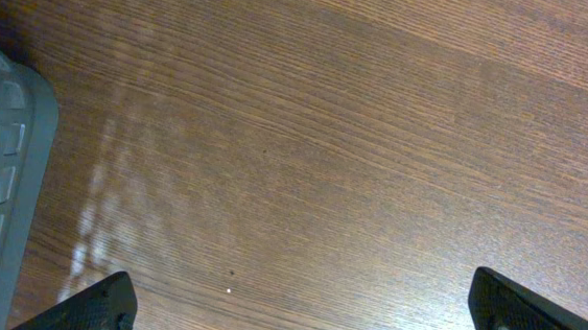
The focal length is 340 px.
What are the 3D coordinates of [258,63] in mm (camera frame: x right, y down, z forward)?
(-27, -80, 267)

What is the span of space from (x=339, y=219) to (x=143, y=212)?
0.16 m

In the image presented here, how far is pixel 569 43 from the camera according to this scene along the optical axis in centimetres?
24.7

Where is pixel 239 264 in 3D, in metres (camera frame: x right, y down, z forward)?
(-0.045, 0.084, 0.286)

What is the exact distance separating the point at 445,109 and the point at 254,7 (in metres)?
0.17

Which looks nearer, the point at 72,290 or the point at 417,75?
the point at 417,75

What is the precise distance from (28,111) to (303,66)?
199 mm

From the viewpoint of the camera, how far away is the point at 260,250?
11.16 inches

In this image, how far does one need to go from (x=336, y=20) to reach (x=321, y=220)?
0.517 feet

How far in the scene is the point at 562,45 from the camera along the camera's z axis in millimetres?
247

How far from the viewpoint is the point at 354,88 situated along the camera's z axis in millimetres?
263

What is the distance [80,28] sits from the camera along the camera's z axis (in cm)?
27.5

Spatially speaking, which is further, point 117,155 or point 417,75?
point 117,155

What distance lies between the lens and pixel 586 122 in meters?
0.25

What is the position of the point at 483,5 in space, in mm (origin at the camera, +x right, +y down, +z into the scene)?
(142, -120, 249)

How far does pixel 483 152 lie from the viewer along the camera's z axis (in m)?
0.26

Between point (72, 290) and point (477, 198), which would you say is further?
point (72, 290)

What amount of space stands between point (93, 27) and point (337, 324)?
0.32 meters

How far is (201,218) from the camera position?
285 millimetres

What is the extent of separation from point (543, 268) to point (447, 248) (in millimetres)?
80

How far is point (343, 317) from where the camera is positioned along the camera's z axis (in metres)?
0.28
